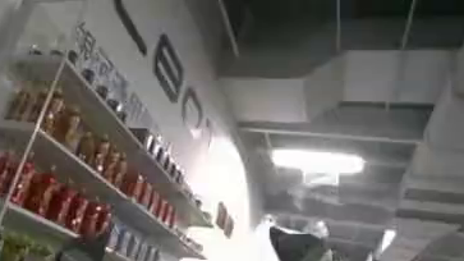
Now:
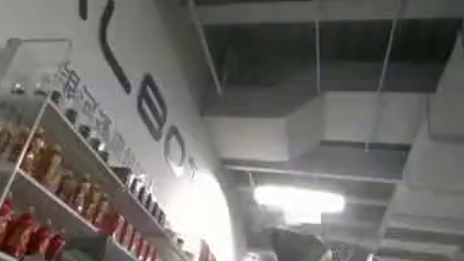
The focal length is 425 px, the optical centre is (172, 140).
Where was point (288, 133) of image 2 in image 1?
[306, 94]
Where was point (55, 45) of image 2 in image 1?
[70, 4]
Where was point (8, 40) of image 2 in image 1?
[22, 0]
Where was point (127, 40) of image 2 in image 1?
[142, 0]
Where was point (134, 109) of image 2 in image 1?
[151, 70]
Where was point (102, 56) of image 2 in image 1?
[117, 17]
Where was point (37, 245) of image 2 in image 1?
[60, 203]
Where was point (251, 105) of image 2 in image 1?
[268, 66]
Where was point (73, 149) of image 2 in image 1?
[92, 109]
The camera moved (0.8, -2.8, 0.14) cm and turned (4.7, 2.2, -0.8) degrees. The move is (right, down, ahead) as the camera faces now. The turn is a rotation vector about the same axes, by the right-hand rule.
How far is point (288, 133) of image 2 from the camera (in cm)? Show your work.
Same point in image 1: (306, 94)
Lens distortion: small
Corrected for the turn = (306, 94) rotated by (-4.7, -2.2, 0.8) degrees = (288, 131)
Disparity in y = 131 - 133 = -2 px, too small to triangulate
Depth ≈ 527.9 cm
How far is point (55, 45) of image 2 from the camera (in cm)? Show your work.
Same point in image 1: (70, 4)
Lens distortion: small
Corrected for the turn = (70, 4) rotated by (-4.7, -2.2, 0.8) degrees = (57, 39)
Disparity in y = 39 - 45 = -6 px, too small to triangulate
Depth ≈ 198.3 cm
